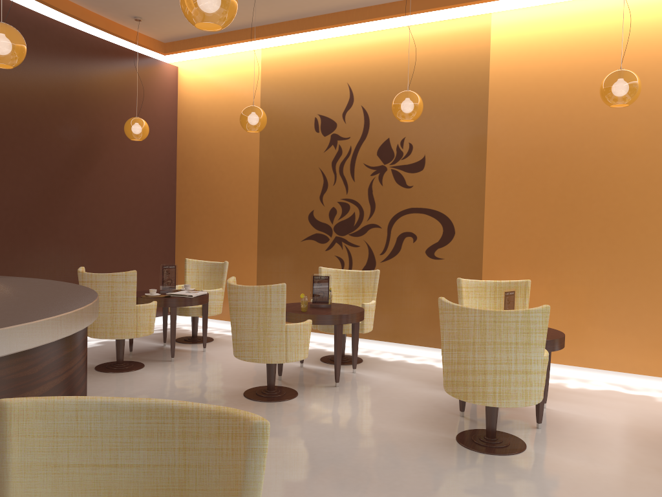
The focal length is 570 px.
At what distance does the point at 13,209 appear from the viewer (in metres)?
6.23

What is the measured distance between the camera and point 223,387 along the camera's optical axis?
205 inches

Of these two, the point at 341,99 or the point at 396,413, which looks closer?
the point at 396,413

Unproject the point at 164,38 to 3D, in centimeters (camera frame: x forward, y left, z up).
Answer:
(786, 228, 288)

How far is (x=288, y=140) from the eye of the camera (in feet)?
25.0

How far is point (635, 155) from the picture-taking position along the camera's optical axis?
566cm

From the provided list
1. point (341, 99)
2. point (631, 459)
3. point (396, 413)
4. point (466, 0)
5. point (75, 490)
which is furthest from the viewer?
point (341, 99)

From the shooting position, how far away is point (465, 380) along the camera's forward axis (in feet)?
12.4

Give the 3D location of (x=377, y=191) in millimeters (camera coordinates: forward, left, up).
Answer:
(7004, -573, 699)

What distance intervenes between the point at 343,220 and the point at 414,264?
3.54ft

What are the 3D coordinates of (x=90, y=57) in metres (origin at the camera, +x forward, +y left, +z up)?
(7.14, 3.00, 2.37)

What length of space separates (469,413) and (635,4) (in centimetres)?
428

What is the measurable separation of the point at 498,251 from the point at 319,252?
229 centimetres

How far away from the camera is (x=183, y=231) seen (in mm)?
8548

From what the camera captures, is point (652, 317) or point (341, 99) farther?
point (341, 99)

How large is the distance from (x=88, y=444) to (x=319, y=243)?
5908mm

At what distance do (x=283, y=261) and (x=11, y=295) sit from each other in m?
4.93

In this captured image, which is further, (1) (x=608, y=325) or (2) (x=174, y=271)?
(2) (x=174, y=271)

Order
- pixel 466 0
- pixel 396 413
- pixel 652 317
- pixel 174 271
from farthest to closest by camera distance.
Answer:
1. pixel 174 271
2. pixel 466 0
3. pixel 652 317
4. pixel 396 413

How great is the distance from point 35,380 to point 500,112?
5.42m

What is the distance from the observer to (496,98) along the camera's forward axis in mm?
6293

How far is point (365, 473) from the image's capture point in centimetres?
347

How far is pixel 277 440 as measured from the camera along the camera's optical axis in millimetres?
3963
